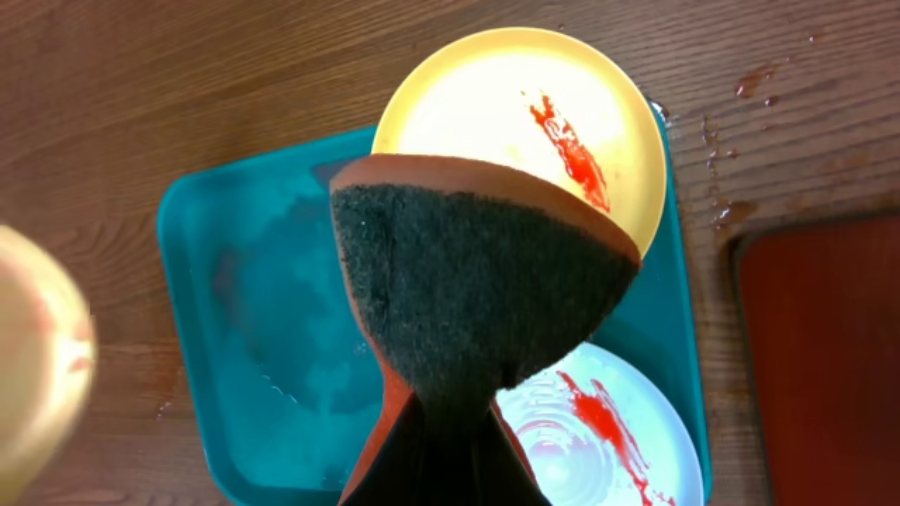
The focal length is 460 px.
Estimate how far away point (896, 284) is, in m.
0.25
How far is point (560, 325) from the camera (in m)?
0.08
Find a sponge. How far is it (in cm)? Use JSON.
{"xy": [488, 266], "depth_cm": 7.8}
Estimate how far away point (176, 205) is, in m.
0.40
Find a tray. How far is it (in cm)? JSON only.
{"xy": [279, 360], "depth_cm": 39.6}
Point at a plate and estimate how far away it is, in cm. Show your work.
Position in the image: (516, 100)
Opposite edges: (412, 72), (664, 168)
Size in the image = sqrt((664 - 412)**2 + (168 - 72)**2) = 270 px
Real size ~ 16.7 cm
Distance = focal length * real size / size in the image = 460 * 16.7 / 270 = 28.5 cm
